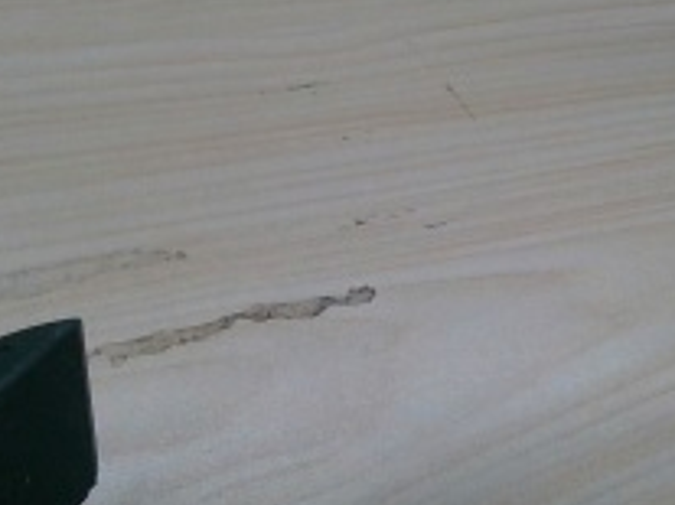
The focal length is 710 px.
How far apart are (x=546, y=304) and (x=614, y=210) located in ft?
0.144

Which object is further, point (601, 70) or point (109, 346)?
point (601, 70)

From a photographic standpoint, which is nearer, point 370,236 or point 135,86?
point 370,236

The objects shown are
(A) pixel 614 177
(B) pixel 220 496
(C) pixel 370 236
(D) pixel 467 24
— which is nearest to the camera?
(B) pixel 220 496

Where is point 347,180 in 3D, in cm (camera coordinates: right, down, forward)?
(0.3, -1.9, 19.1)

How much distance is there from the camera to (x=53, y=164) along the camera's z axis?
7.31 inches

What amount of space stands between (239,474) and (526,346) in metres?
0.070

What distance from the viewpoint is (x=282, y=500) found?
0.128 m

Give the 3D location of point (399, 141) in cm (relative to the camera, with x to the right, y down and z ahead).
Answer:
(1.8, -3.1, 20.4)

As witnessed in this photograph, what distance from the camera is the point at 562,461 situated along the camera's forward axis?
0.139 m

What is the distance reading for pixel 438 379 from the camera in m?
0.150

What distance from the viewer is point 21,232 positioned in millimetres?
168

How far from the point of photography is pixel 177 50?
22.7 cm

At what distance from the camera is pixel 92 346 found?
5.84 inches

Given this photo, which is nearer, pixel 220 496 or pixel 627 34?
pixel 220 496

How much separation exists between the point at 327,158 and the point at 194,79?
52 mm

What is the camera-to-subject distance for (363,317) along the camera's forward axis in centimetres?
16.0

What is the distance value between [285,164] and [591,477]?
110 millimetres

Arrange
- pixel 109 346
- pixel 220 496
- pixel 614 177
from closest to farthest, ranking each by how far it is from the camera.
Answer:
1. pixel 220 496
2. pixel 109 346
3. pixel 614 177

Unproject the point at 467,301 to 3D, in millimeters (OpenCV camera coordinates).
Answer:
(31, 12, 166)

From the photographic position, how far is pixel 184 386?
143 mm

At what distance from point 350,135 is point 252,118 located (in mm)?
28

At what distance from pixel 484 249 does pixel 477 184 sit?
2.5cm
